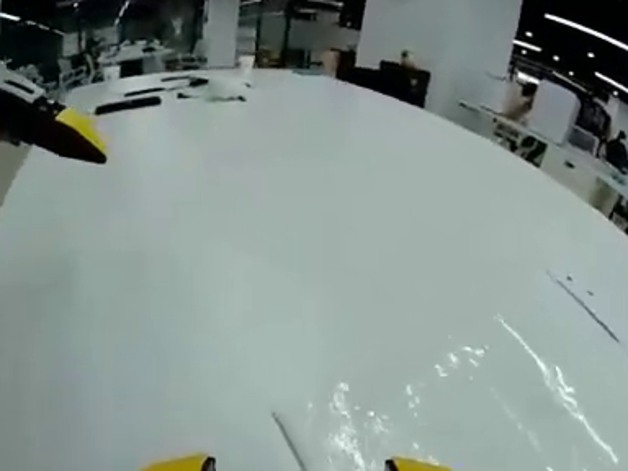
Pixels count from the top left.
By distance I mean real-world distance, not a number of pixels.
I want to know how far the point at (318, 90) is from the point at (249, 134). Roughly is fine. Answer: 65cm
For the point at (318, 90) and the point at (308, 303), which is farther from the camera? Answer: the point at (318, 90)
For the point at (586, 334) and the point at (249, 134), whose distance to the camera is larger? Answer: the point at (249, 134)
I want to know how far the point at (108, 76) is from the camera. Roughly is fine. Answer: 105cm
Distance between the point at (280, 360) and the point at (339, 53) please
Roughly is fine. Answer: 341cm
